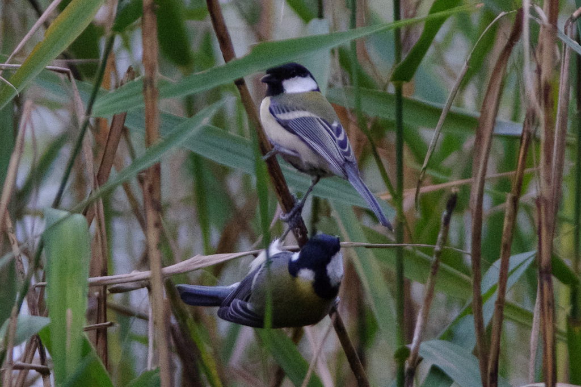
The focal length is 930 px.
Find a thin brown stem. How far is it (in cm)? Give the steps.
Location: (429, 291)
Opposite edges: (407, 386), (454, 192)
Size in pixels = √((454 − 407)² + (386 − 192)²) = 200 px
True size ≈ 12.8 cm
Distance from the camera = focal length × true size / size in pixels = 930 × 12.8 / 200 = 59.5 cm
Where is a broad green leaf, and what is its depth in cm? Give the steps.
Location: (247, 66)
Opposite edges: (93, 113), (470, 5)
Size in pixels = √((470 − 93)² + (113 − 5)²) = 392 px
True size ≈ 23.2 cm
Distance from the camera = focal length × true size / size in pixels = 930 × 23.2 / 392 = 55.0 cm
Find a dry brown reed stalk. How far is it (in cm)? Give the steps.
Location: (447, 109)
Opposite edges: (416, 204), (501, 13)
Size in pixels = √((501 − 416)² + (204 − 13)²) = 209 px
True size ≈ 13.0 cm
Distance from the camera = focal length × true size / size in pixels = 930 × 13.0 / 209 = 57.8 cm
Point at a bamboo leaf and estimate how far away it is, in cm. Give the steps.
Location: (417, 112)
Opposite edges: (328, 94), (520, 132)
Size in pixels = √((520 − 328)² + (132 − 94)²) = 196 px
True size ≈ 16.0 cm
Distance from the camera = focal length × true size / size in pixels = 930 × 16.0 / 196 = 75.9 cm
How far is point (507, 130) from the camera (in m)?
0.767
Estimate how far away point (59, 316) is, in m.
0.530
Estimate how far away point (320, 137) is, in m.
0.793
